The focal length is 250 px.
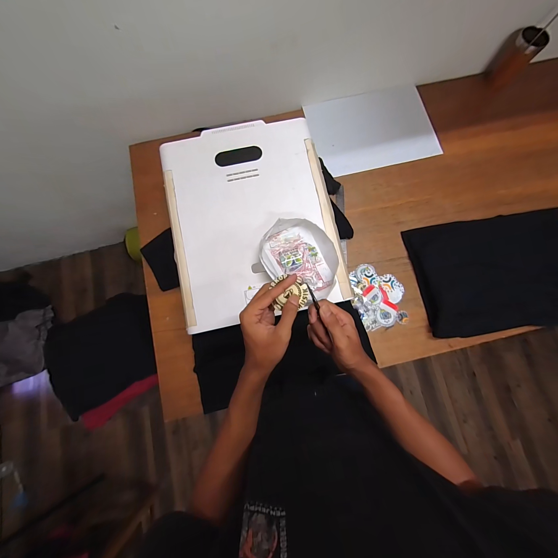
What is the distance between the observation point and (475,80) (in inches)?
35.40

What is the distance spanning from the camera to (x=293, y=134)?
0.652 meters

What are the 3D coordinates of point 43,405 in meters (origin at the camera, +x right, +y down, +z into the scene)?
(-1.388, 0.746, 1.457)

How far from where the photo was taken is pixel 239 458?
0.364m

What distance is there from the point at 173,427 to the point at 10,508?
36.44 inches

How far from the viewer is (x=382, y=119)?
0.869 m

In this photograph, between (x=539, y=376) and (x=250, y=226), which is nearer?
(x=250, y=226)

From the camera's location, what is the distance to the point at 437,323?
0.710 metres

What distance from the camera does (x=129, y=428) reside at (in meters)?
1.414

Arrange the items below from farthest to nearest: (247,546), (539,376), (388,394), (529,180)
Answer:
(539,376) > (529,180) > (388,394) > (247,546)

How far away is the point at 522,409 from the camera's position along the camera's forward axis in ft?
4.748

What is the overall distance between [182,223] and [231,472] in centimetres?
51.9

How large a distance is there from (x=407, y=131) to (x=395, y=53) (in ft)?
0.850

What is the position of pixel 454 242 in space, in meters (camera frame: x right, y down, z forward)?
(0.486, -0.102, 0.683)

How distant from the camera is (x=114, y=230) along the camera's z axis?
1.600m

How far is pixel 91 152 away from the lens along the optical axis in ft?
4.566

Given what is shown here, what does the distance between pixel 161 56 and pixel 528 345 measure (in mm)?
2327

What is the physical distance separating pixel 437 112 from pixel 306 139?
0.678 metres

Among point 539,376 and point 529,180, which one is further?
point 539,376

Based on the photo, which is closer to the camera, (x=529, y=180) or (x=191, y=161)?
(x=191, y=161)

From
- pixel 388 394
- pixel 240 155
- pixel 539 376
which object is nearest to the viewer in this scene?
pixel 388 394

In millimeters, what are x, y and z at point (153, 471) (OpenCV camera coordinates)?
(-684, 1053, 1350)

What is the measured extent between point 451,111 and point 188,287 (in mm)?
1165
